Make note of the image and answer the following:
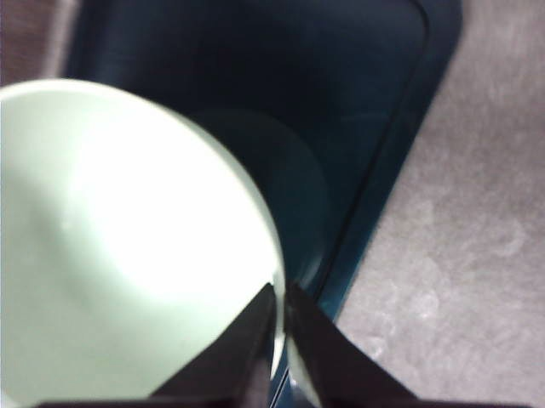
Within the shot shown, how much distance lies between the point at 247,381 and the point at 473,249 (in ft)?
0.396

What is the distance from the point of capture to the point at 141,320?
0.176 meters

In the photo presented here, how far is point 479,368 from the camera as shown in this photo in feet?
0.537

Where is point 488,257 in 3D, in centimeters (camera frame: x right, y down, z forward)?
(8.4, 2.2, 15.6)

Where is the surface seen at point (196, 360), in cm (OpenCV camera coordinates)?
(-1.7, 3.2, 7.9)

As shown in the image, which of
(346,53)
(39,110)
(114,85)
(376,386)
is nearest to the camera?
(376,386)

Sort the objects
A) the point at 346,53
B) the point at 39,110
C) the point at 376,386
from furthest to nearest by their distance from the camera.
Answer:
the point at 346,53
the point at 39,110
the point at 376,386

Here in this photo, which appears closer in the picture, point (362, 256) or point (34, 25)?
point (362, 256)

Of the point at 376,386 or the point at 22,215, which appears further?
the point at 22,215

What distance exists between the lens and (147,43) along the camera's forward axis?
0.573 ft

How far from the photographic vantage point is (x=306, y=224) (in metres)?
0.169

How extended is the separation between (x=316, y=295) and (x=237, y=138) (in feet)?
0.257

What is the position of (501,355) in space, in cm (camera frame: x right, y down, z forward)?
(9.2, 6.4, 16.1)

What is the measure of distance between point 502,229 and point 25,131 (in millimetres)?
183

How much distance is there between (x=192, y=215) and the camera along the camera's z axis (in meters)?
0.165

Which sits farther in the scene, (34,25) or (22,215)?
(34,25)

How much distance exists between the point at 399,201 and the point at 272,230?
7.0 cm

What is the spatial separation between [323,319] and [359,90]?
97mm

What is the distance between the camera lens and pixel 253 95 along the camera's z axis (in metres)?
0.167

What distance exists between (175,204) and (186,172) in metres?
0.018

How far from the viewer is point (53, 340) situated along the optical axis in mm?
164

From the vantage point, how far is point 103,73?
18.2 centimetres

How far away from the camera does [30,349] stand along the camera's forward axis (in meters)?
0.157
